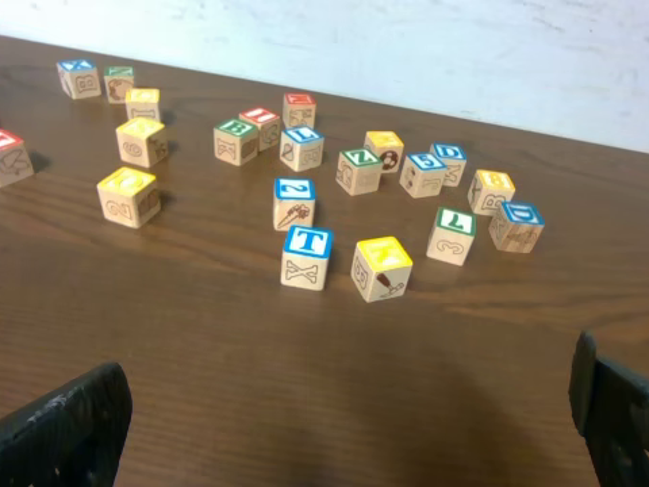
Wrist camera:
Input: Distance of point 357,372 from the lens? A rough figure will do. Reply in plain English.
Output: Roughly 25cm.
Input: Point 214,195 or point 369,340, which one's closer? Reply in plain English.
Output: Point 369,340 is nearer.
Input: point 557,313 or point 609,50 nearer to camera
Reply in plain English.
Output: That would be point 557,313.
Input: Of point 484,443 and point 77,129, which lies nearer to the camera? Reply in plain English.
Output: Point 484,443 is closer.
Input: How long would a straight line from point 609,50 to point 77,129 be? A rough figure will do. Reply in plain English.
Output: Roughly 57cm in a straight line.
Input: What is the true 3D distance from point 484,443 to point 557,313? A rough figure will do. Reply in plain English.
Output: Looks like 13cm.
